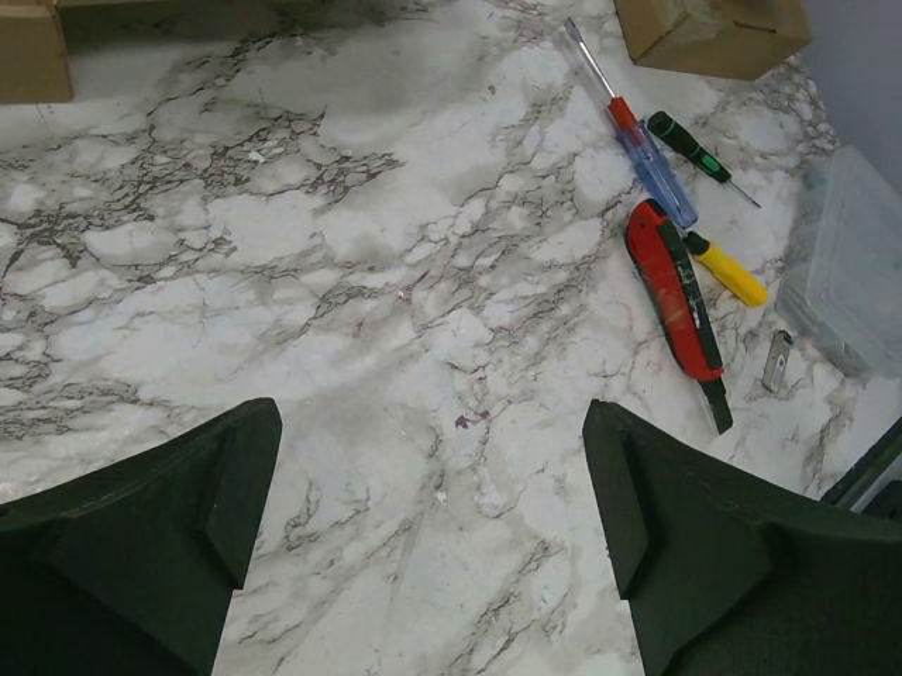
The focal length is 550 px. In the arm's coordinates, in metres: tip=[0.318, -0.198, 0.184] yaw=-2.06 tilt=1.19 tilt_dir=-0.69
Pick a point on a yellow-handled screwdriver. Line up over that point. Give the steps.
Yellow-handled screwdriver: pixel (725, 268)
Where the gripper would land: (302, 455)
Offset right in the picture ≈ 0.338 m
Offset up in the picture ≈ 0.164 m
Picture right, in the arm's axes = (cos(yaw), sin(yaw)) = (cos(-2.06), sin(-2.06)) = (-0.470, -0.883)
Picture up, in the arm's axes = (-sin(yaw), cos(yaw)) = (0.883, -0.470)
Move = offset right × picture right + offset up × picture up = 0.338 × (-0.470, -0.883) + 0.164 × (0.883, -0.470) = (-0.014, -0.376) m
Target = tip + move = (0.318, -0.198) + (-0.014, -0.376) = (0.304, -0.574) m
Distance to move = √((-0.014)² + (-0.376)²) = 0.376 m
Lined up before moving (within 0.02 m)? 0.376 ≥ 0.02, so no
